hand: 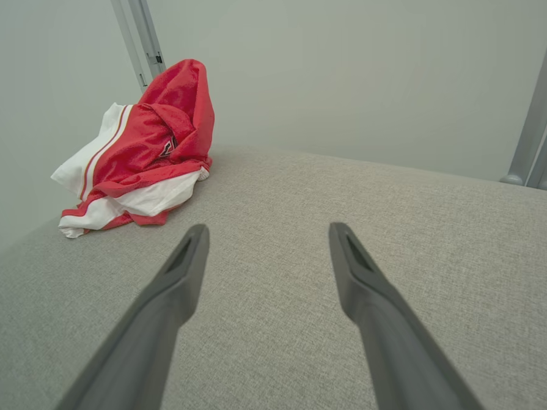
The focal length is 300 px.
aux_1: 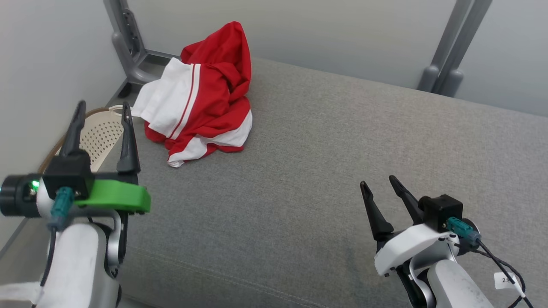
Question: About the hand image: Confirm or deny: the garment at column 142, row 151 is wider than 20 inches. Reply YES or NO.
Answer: NO

